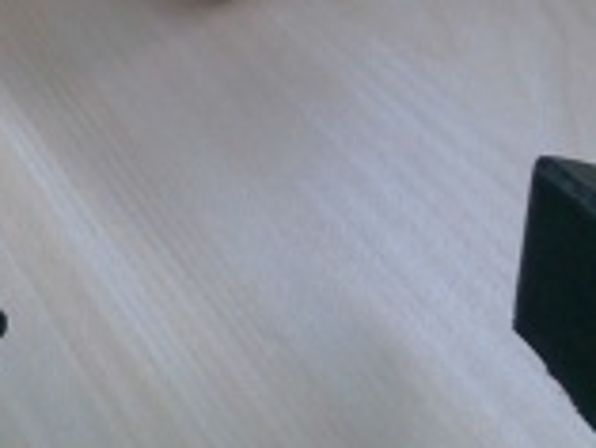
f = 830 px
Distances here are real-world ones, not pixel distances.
The vector from the point at [17, 62] to the point at [438, 119] has a length of 4.0 inches.
The point at [17, 62] is at a depth of 7.7 inches.
Going straight from the point at [93, 142] to the point at [153, 305] covers 1.6 inches.
The distance between the camera and the point at [438, 119] comes out to 7.4 inches.
The direct distance between the point at [484, 320] and the point at [17, 434] works out to 4.0 inches.
The camera sees the point at [529, 74] at a depth of 7.5 inches.
From where the picture was taken, the point at [484, 320] is about 7.0 inches away.
The camera is separated from the point at [153, 305] by 7.1 inches.
